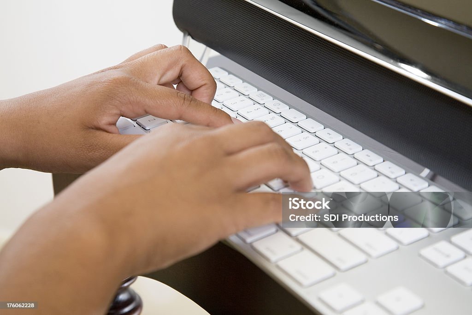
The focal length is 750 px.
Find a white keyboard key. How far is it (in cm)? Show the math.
Location: (333, 249)
Edge pixels: (303, 233), (362, 263)
Size in pixels = sqrt((362 - 303)**2 + (263 - 233)**2) = 66 px
True size ~ 3.0 cm
Distance from the camera = focal length * true size / size in pixels = 750 * 3.0 / 66 = 34.1 cm
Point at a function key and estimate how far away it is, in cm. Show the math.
Location: (390, 169)
Edge pixels: (375, 165), (404, 173)
Size in pixels = sqrt((404 - 375)**2 + (173 - 165)**2) = 30 px
True size ~ 1.6 cm
Distance from the camera = focal length * true size / size in pixels = 750 * 1.6 / 30 = 40.0 cm
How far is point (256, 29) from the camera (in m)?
0.486
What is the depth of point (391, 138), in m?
0.412
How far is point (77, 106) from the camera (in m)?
0.418
